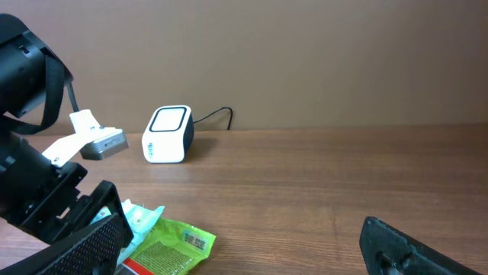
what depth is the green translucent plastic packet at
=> Around 293 millimeters.
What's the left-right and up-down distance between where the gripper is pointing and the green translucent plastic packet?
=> Left: 79 millimeters, down: 171 millimeters.
